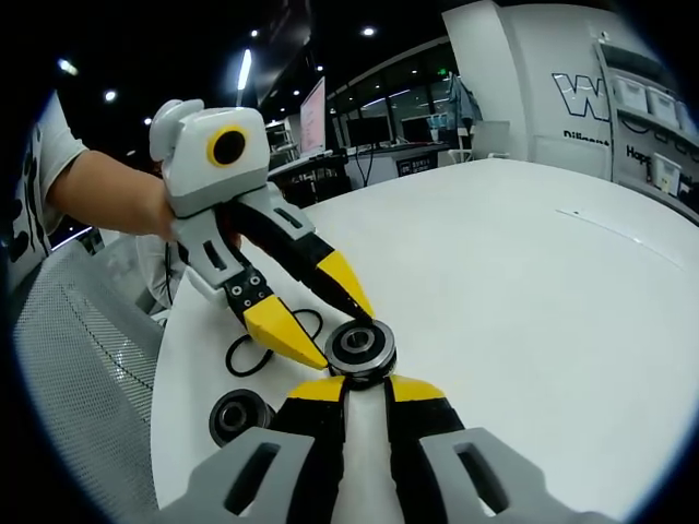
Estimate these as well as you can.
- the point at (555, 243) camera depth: 19 centimeters
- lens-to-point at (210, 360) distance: 16 centimeters
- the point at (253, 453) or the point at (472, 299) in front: The point at (253, 453)
